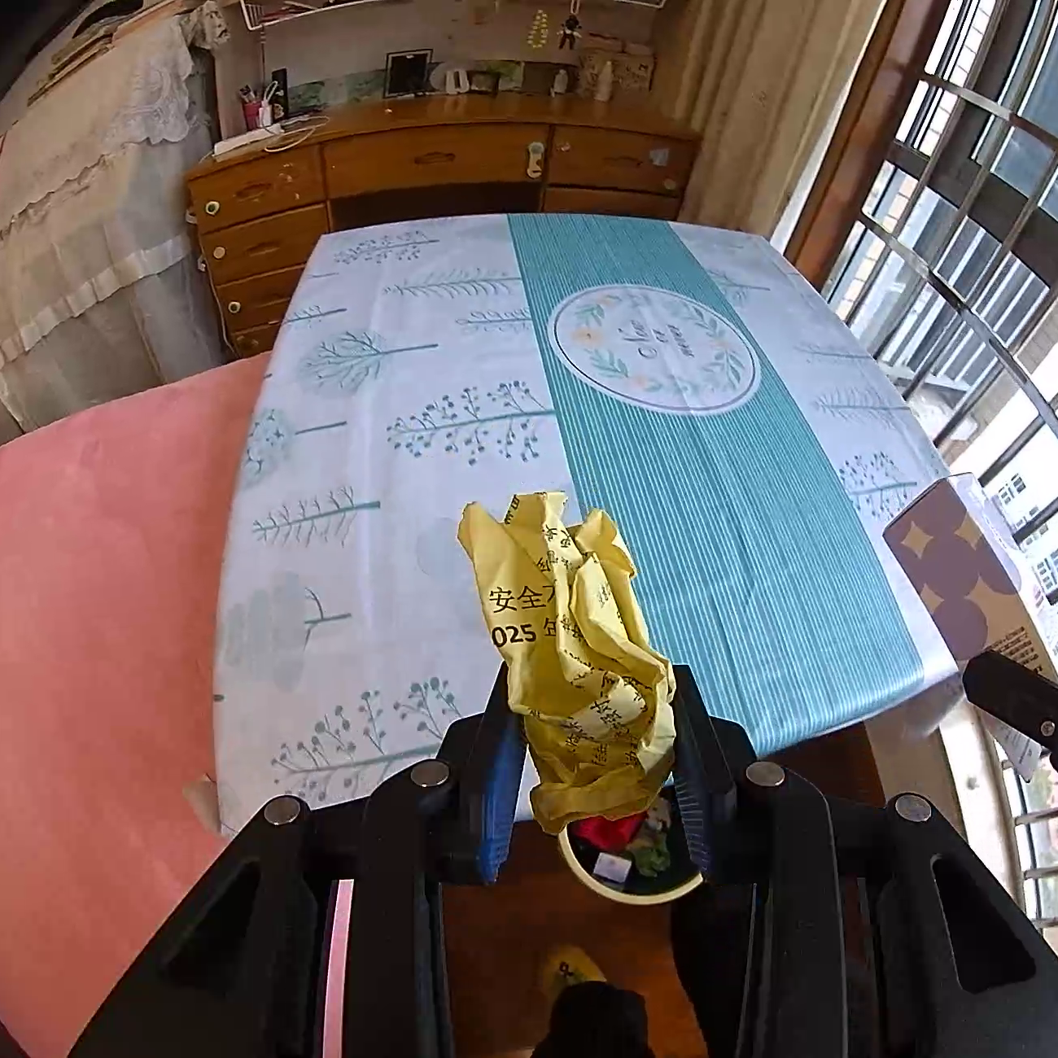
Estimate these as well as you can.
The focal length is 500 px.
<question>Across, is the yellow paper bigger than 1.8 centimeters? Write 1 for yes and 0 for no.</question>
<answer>1</answer>
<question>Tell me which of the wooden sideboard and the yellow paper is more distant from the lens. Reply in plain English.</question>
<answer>The wooden sideboard sits farther back.</answer>
